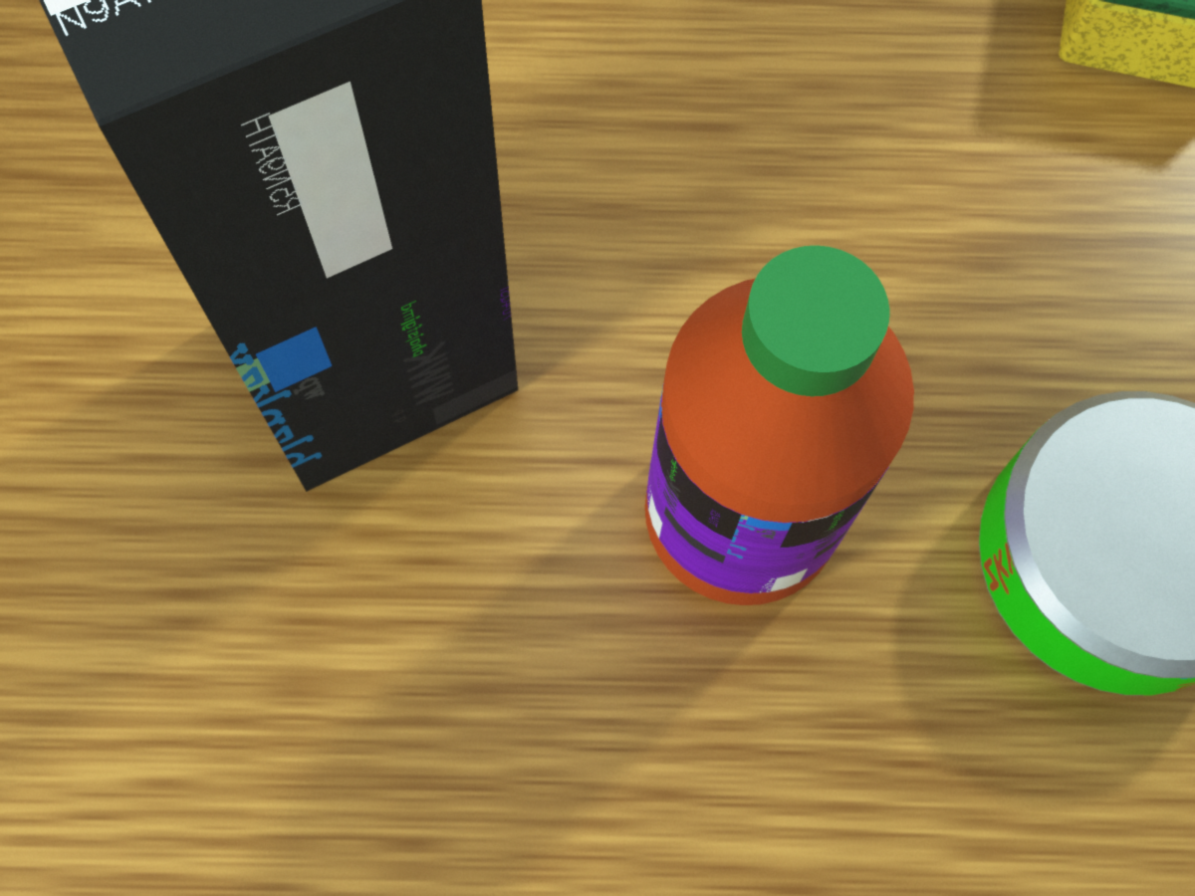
Depth of the point at (x=1044, y=65) minus depth of the bottle at (x=775, y=426) in inches?
Answer: 6.8 inches.
How far is the point at (x=1132, y=635) from where the picture was taken in inches?
Answer: 14.6 inches.
Estimate the camera's range to the point at (x=125, y=170). Measure in inches.
Answer: 9.8 inches.
What's the straight distance from the point at (x=863, y=334) over to the bottle at (x=775, y=426) in inches?
Answer: 1.2 inches.
